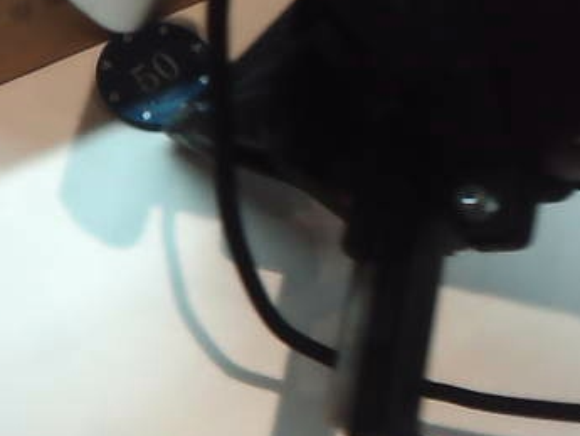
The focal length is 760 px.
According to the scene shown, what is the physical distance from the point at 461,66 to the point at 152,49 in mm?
130

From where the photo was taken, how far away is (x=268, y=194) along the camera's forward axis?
233 mm

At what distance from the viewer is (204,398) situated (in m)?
0.205

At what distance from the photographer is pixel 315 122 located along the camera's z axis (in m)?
0.161

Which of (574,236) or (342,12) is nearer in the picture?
(342,12)

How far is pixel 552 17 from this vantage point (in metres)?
0.137

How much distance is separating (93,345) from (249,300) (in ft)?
0.151

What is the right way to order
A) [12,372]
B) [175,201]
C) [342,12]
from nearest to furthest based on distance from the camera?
1. [342,12]
2. [12,372]
3. [175,201]

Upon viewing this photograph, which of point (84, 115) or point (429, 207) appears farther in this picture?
point (84, 115)

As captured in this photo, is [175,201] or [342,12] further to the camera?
[175,201]

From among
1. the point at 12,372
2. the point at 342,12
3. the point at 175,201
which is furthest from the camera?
the point at 175,201

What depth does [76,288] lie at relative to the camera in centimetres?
21.4

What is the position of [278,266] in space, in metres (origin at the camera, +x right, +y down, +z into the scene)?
(-0.003, 0.014, 0.224)

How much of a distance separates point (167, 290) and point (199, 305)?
1.0cm

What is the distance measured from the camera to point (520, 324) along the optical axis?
225mm

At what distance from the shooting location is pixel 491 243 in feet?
0.523

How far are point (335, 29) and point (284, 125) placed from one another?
0.089ft

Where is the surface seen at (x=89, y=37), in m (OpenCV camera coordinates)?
(-0.063, -0.057, 0.242)

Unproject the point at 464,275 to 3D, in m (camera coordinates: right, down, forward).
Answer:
(0.051, 0.017, 0.229)

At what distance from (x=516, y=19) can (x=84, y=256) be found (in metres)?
0.134

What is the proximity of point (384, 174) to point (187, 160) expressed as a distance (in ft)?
0.297

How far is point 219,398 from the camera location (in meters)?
0.206

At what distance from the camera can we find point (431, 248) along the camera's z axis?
159 millimetres
